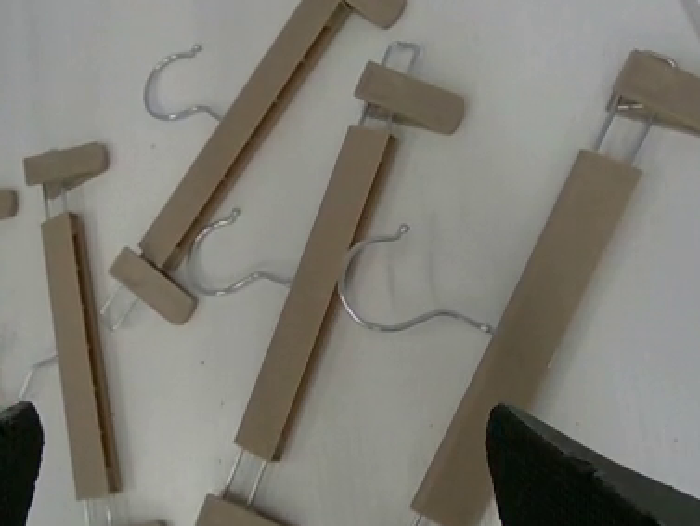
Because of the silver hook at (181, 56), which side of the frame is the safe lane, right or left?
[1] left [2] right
[2]
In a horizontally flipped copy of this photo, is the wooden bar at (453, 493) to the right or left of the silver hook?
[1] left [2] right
[1]
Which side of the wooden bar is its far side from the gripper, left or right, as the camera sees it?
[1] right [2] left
[1]
